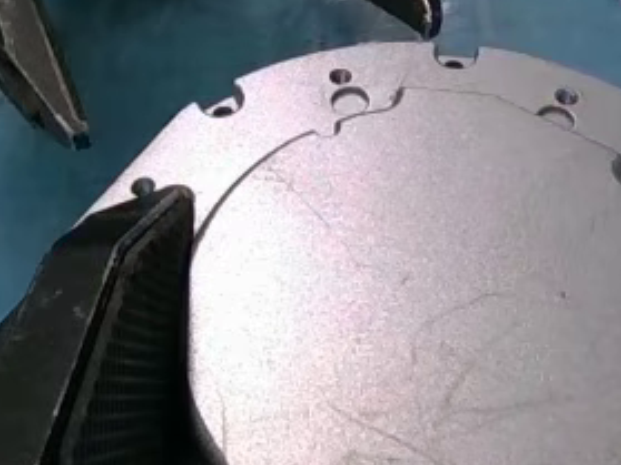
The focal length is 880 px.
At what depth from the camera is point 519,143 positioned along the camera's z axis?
0.327 feet

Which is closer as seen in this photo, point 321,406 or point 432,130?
point 321,406

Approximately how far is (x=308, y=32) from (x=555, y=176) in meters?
0.118

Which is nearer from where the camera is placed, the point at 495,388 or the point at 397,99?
the point at 495,388

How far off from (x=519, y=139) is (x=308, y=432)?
4.3 cm

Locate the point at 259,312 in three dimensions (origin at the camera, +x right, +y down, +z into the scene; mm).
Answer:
(-5, 8, 88)

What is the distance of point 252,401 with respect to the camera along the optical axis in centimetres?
8.1

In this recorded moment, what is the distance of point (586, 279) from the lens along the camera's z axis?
0.089 meters

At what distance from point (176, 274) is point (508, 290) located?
0.109 ft

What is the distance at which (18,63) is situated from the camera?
142mm

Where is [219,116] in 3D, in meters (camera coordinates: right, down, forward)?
(-0.012, -0.015, 0.115)

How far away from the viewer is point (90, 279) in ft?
0.257

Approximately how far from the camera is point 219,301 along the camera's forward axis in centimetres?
8.8

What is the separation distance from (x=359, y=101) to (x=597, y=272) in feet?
0.126

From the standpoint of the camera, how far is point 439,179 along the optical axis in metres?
0.097

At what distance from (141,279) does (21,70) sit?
7.4cm

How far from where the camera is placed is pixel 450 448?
78 mm

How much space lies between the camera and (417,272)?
9.0cm

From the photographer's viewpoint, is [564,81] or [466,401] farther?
[564,81]

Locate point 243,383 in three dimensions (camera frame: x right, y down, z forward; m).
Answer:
(-0.006, 0.014, 0.082)
